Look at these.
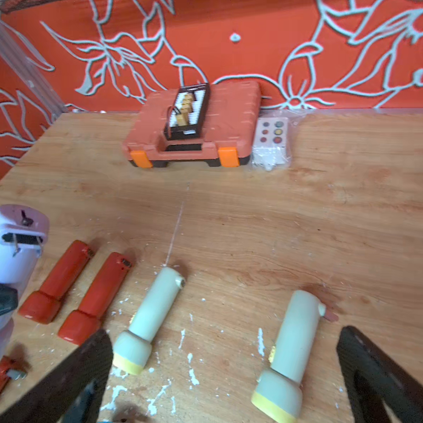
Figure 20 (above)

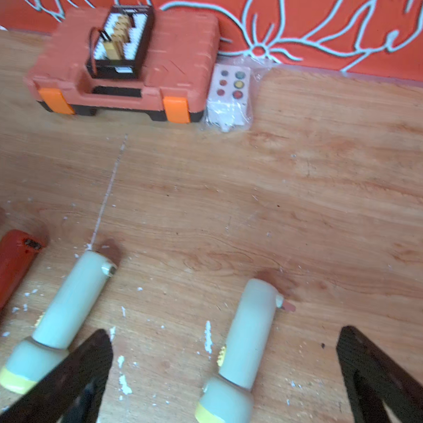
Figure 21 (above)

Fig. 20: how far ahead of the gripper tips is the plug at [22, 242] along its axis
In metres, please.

about 0.087m

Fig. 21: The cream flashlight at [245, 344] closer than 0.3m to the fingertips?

yes

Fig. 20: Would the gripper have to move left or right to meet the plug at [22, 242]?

left

